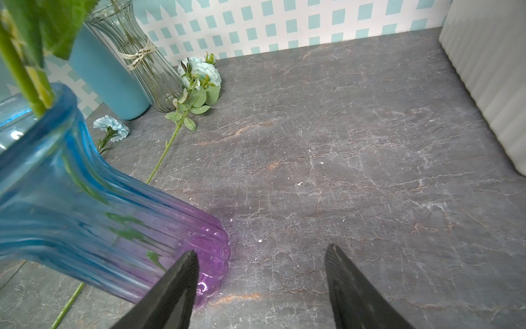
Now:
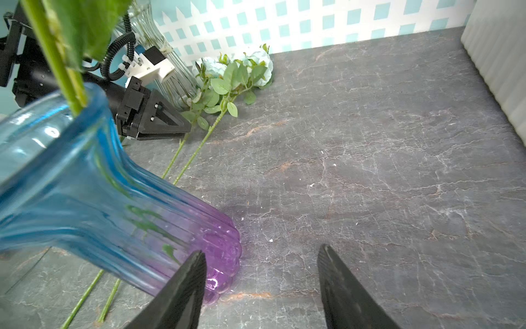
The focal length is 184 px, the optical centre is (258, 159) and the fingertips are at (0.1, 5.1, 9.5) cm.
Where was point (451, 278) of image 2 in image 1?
[432, 269]
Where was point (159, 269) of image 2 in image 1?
[143, 277]
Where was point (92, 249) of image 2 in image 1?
[66, 260]
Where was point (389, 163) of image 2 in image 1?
[374, 159]
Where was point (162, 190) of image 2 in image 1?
[144, 194]
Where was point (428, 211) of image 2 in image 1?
[411, 206]
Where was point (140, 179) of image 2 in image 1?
[118, 183]
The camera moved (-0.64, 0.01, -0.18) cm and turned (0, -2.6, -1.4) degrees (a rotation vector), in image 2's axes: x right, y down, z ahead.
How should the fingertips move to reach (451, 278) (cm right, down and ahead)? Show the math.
In image 1: (432, 269)
Lens distortion: small
With the camera's turn undone = (432, 269) rotated by (0, 2.6, 1.4) degrees = (446, 279)
Disparity in x = 446 - 451 = -5 px, too small to triangulate
Estimated depth: about 18.2 cm
Right of the camera: about 19.1 cm
Down from the camera: about 11.0 cm
Offset = (right, down, depth) - fingertips = (19.1, 11.0, 18.2) - (0.1, 5.1, 9.5) = (19.0, 5.9, 8.7) cm
Between the fingers? no
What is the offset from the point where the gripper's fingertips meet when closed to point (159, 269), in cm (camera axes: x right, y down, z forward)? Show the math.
In image 1: (143, 277)
Lens distortion: small
With the camera's turn undone = (143, 277) rotated by (0, 2.6, 1.4) degrees = (152, 271)
Disparity in x = 152 - 159 = -7 px, too small to triangulate
Estimated depth: about 14.6 cm
Right of the camera: about -7.9 cm
Down from the camera: about 8.1 cm
Offset = (right, down, depth) - fingertips = (-7.9, 8.1, 14.6) - (0.1, 5.1, 9.5) = (-8.0, 3.0, 5.1) cm
Between the fingers? no
